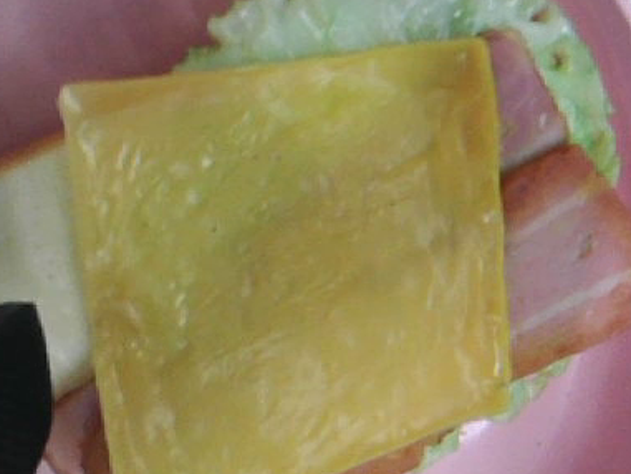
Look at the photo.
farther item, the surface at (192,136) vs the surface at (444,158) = the surface at (444,158)
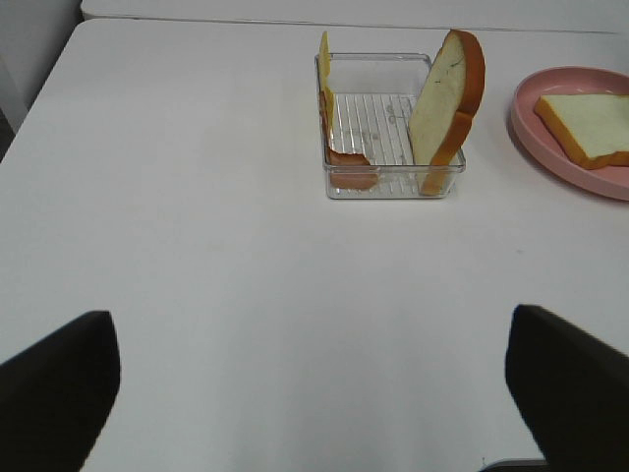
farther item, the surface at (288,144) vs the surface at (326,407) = the surface at (288,144)
